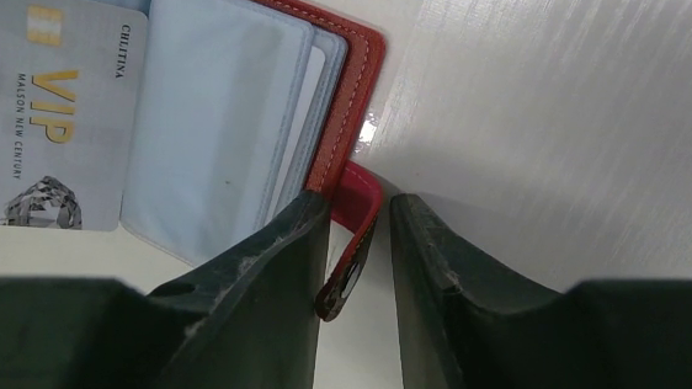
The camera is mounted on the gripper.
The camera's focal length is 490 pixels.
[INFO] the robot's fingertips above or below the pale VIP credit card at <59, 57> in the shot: below
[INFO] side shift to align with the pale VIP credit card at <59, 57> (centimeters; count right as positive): -9
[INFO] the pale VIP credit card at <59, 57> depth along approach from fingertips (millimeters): 34
